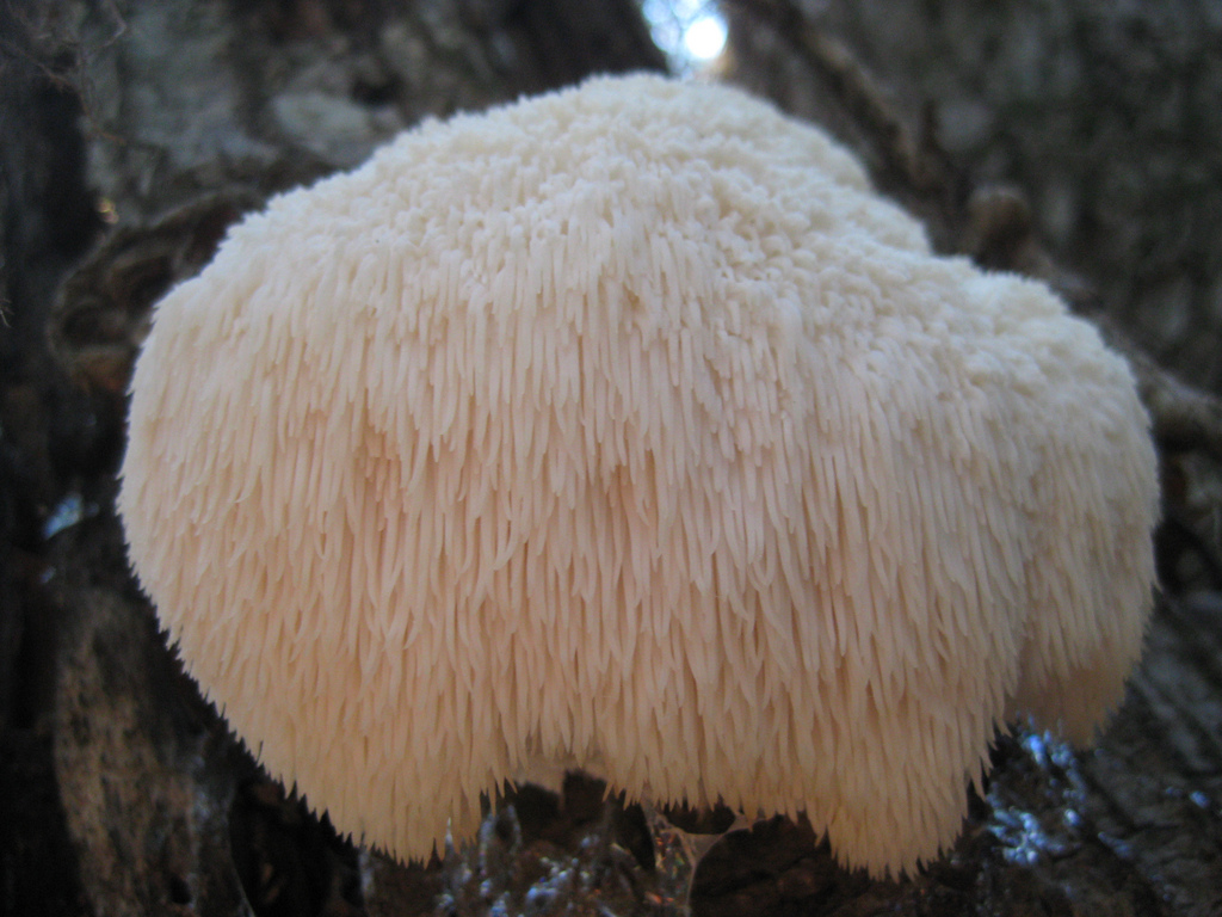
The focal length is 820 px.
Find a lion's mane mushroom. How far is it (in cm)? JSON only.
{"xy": [633, 479], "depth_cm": 14.6}
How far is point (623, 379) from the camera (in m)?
0.148
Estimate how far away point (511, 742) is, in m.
0.153
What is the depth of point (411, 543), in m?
0.150
